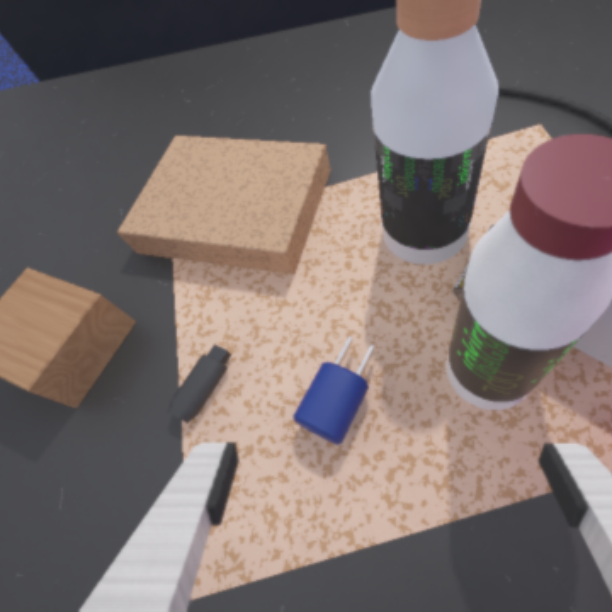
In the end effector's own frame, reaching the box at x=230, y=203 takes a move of 8.6 cm to the left, 1.0 cm up and 18.9 cm forward.
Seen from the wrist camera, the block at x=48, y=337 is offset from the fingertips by 16.9 cm to the left.
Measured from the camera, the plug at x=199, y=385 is 21.7 cm away.
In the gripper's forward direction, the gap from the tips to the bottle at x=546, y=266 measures 2.9 cm.
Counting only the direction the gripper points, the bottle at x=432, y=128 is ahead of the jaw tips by 10.8 cm.
